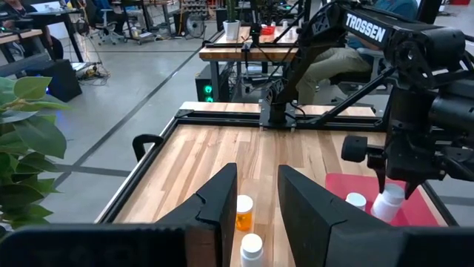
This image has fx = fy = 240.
Operator: Which side of the white cap near (252, 243), left or right as the camera sees it, would you poke so that it slides farther from the plant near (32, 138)?
Robot: left
Operator: Should someone push the plant leftward, as the camera sees it, to bring it within the gripper's reach?
Robot: no
Operator: Does `assert z(the white cap near (252, 243)) >= z(the plant)` pass, with z the distance along the camera's optical axis?
Robot: yes
Operator: If the gripper ignored the item closer to the image's bottom edge, which of the white cap near (252, 243) or the plant would it pick?
Robot: the plant
